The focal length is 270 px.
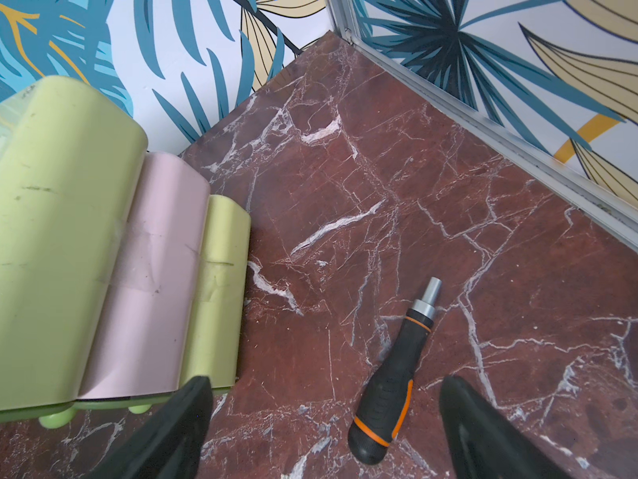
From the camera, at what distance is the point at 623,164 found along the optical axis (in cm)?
24.8

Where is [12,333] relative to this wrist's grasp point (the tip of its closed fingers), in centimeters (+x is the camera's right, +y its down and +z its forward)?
(-16.1, -0.4, 4.7)

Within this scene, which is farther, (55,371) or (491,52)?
(491,52)

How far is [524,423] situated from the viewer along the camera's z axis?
0.669 feet

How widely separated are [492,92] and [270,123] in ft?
1.05

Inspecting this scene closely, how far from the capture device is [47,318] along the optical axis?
0.16 metres

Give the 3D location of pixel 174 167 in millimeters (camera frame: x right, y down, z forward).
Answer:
(-136, -63, 255)

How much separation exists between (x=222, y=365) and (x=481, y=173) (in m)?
0.33

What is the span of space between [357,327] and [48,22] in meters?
0.54

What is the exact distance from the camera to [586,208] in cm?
24.2

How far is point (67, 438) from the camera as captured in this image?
0.36m

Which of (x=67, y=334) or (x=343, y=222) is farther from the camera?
(x=343, y=222)

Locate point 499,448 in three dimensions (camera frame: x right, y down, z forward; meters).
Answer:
(0.044, 0.047, 0.065)

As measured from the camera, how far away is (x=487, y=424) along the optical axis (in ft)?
0.23

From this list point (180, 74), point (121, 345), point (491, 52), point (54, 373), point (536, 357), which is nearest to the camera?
point (54, 373)

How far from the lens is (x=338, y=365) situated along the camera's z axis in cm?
27.0

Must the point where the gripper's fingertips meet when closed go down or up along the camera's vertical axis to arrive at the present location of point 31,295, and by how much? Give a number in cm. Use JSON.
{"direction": "up", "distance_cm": 2.0}

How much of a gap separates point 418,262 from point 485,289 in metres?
0.06

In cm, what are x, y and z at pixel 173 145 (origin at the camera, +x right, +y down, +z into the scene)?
(-28.2, -17.0, 52.6)

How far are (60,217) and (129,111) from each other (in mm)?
385

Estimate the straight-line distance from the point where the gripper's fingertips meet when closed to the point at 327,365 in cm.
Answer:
19.1

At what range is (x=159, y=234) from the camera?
230mm

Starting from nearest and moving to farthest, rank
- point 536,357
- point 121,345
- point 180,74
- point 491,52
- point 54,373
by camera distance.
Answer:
point 54,373
point 121,345
point 536,357
point 491,52
point 180,74

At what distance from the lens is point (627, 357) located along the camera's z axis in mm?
196

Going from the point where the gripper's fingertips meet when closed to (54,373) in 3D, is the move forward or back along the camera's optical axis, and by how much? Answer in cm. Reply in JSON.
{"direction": "forward", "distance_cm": 5.9}

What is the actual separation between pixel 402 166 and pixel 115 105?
0.936ft

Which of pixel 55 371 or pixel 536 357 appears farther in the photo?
pixel 536 357
